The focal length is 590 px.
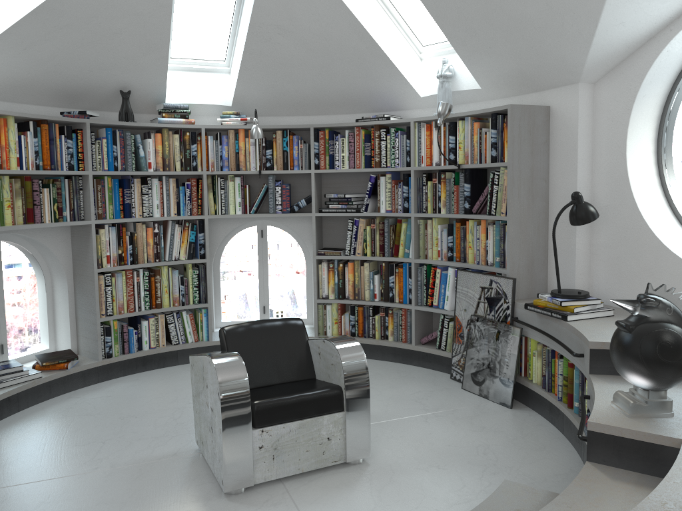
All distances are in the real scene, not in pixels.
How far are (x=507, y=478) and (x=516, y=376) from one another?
3.41 ft

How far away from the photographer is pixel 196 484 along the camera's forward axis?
303 centimetres

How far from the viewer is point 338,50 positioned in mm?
4703

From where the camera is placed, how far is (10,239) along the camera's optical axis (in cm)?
450

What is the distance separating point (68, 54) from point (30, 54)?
0.27m

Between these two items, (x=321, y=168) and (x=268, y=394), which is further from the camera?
(x=321, y=168)

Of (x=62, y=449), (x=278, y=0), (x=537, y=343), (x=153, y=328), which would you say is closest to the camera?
(x=62, y=449)

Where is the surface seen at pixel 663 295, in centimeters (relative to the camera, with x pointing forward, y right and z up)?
(251, 137, -25)

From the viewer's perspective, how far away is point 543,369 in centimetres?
383

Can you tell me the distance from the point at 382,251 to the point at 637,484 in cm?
303

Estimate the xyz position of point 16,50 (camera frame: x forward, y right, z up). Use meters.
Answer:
(3.91, -2.15, 1.24)

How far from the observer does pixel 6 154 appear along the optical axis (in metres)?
3.99

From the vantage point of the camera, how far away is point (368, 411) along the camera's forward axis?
3.20m

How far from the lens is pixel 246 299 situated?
30229 millimetres

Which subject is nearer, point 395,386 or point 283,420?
point 283,420

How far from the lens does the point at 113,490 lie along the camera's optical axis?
299cm

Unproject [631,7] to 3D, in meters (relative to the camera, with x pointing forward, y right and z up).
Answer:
(3.19, 1.57, 1.24)

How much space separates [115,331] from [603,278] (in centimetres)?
369

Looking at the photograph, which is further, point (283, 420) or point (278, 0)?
point (278, 0)

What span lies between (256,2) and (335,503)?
341 centimetres

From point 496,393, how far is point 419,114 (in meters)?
2.42

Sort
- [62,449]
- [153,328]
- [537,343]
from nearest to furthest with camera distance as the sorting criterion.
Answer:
[62,449]
[537,343]
[153,328]

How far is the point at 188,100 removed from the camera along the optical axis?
5162mm
